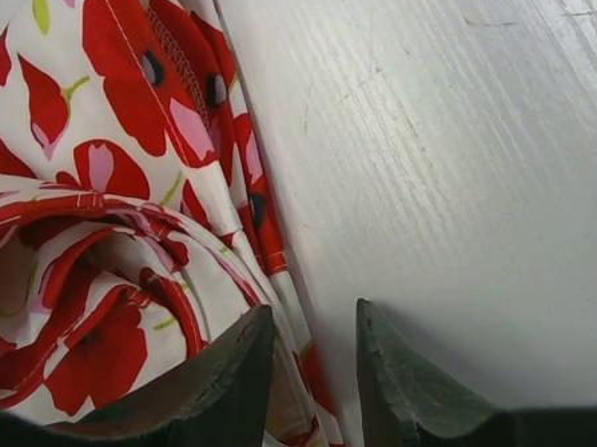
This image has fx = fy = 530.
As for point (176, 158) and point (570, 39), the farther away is point (176, 158).
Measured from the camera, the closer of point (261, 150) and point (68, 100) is point (261, 150).
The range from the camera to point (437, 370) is 3.6 inches.
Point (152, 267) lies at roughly 6.6 inches from the camera.
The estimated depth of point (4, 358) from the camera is 6.8 inches.
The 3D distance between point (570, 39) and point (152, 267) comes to 5.1 inches.
